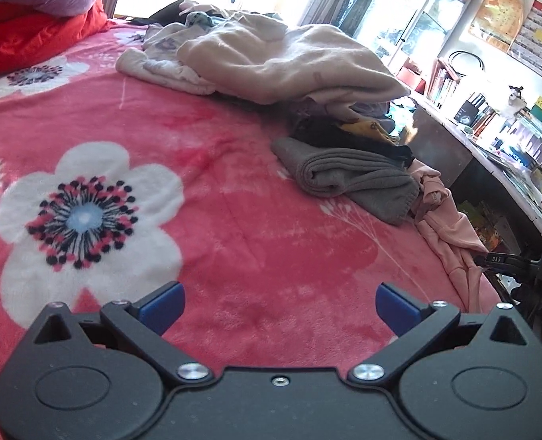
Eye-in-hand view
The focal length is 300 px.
Checking: how far is the spot at pixel column 63, row 131 from my camera right now? [centimeters] Roughly is fine. Answer: 31 cm
Give a pixel on a pink garment, and its distance along the optical axis in centimeters. Not visible? Then just say N/A. Answer: column 451, row 233, 45 cm
Find a red flowered blanket. Give the pixel, then the depth in centimeters. Not visible? Then just say N/A. Answer: column 239, row 218, 34 cm
Which sits closer to the camera, the spot at pixel column 100, row 224 or the spot at pixel column 471, row 59, in this frame? Answer: The spot at pixel column 100, row 224
